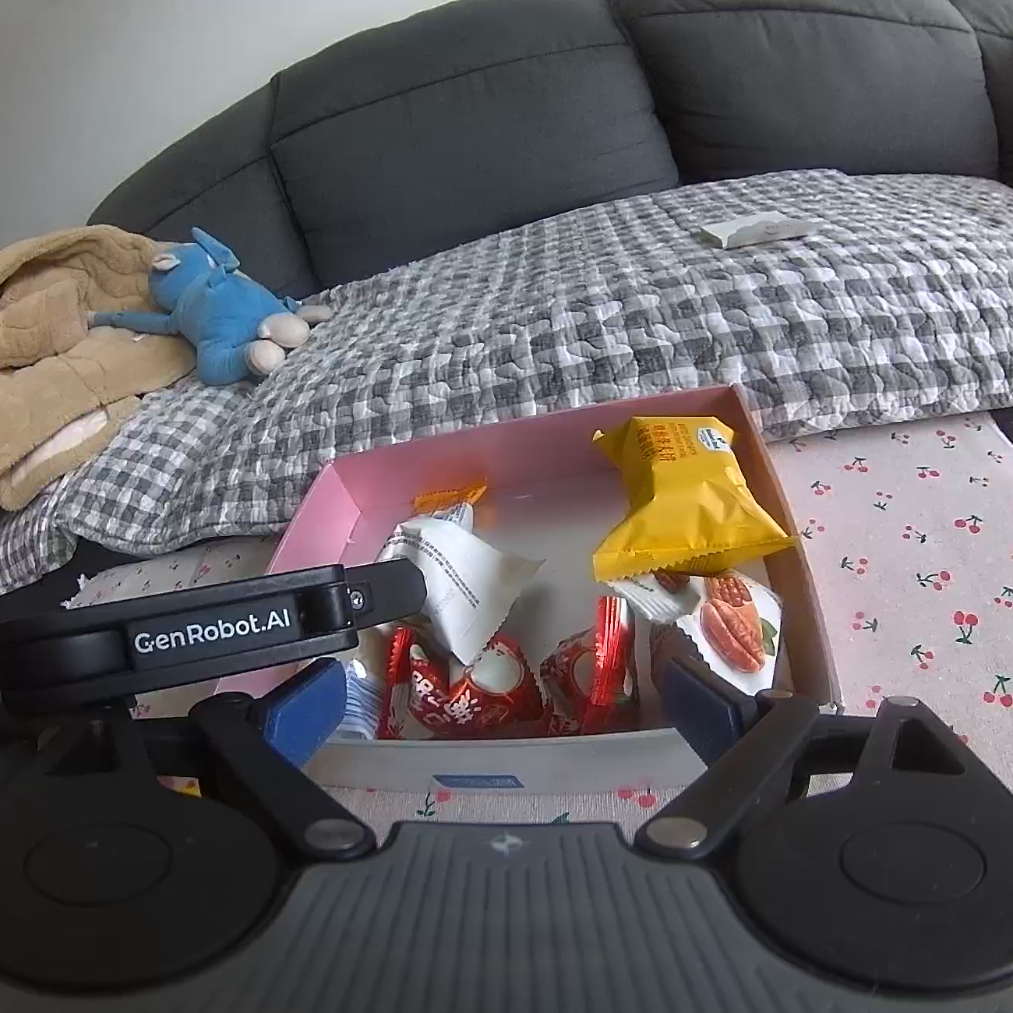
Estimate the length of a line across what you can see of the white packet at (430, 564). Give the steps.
Actual size ≈ 6.0 cm
Endpoints: (390, 538), (506, 614)
Apparent size = √((506 − 390)² + (614 − 538)²) = 139 px
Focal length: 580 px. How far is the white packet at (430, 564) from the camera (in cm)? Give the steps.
Depth = focal length × actual size ÷ apparent size = 580 × 6.0 ÷ 139 = 25.0 cm
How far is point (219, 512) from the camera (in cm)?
41.1
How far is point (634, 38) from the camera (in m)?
0.601
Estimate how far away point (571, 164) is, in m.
0.667
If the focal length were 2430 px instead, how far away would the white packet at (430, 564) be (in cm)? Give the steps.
Depth = focal length × actual size ÷ apparent size = 2430 × 6.0 ÷ 139 = 104.9 cm
